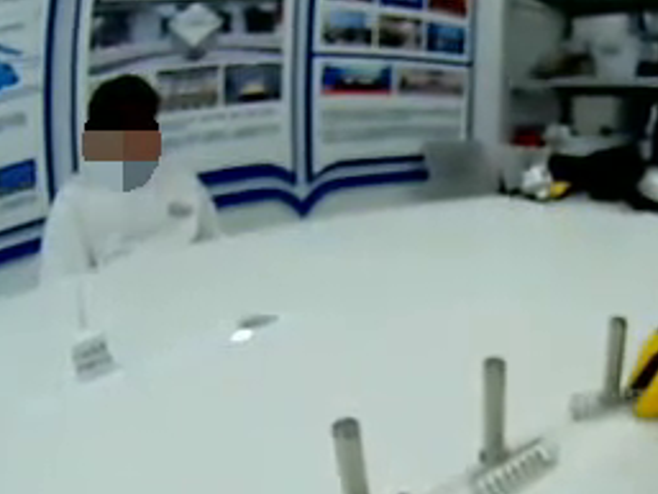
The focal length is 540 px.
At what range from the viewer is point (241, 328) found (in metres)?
0.53

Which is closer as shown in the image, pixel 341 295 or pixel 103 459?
pixel 103 459

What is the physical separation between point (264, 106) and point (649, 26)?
284.0 centimetres

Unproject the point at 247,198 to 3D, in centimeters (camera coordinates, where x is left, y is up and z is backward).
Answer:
(36.5, 21.8, -236.6)

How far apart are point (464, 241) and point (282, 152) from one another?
1671 mm

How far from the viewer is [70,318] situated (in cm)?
66.7

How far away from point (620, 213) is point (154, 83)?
5.876ft

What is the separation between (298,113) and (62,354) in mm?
1996

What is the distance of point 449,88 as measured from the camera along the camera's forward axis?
2.72 meters

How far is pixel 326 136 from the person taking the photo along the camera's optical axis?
248.2cm

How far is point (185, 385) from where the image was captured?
1.366 ft

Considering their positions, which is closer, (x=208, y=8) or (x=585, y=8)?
(x=208, y=8)

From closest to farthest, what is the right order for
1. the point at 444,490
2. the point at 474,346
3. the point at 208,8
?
the point at 444,490 < the point at 474,346 < the point at 208,8

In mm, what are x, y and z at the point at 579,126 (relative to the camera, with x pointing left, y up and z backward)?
(-1419, 769, -2935)

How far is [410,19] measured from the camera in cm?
254.8

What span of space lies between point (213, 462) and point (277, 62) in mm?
2215

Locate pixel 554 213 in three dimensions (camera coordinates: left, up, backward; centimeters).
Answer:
(-48.3, 8.3, -111.1)

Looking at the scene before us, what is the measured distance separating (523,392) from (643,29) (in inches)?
156.25

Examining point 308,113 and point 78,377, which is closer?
point 78,377

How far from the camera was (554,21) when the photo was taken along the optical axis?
2.98m

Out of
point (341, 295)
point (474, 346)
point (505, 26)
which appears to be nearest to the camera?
point (474, 346)

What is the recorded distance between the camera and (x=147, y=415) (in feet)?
1.22

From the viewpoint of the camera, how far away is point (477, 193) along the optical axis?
2.70 meters
